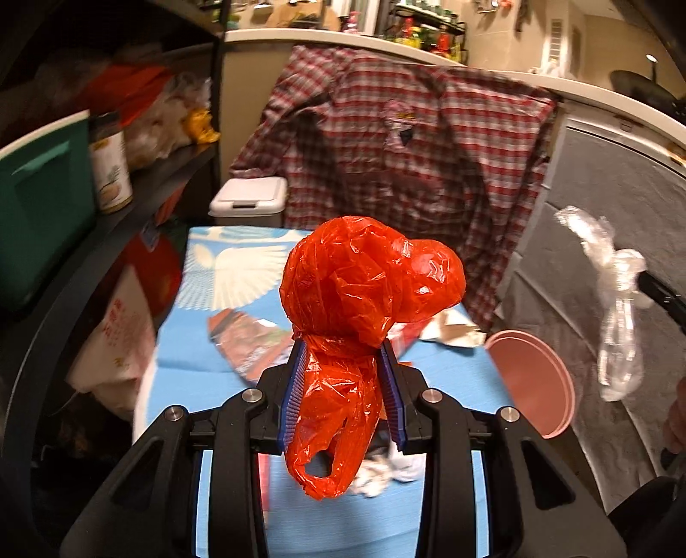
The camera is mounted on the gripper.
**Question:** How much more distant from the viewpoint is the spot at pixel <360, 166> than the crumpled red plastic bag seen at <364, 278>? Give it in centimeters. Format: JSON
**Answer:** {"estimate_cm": 63.4}

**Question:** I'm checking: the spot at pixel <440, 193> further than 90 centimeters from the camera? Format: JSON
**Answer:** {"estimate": false}

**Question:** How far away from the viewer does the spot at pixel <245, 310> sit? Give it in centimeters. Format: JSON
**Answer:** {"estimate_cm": 37.3}

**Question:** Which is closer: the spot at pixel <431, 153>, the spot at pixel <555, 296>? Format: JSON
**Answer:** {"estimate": "spot at pixel <555, 296>"}

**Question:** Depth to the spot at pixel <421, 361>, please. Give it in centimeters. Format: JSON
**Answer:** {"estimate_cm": 34.2}

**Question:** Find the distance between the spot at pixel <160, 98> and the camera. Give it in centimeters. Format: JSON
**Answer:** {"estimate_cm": 43.6}

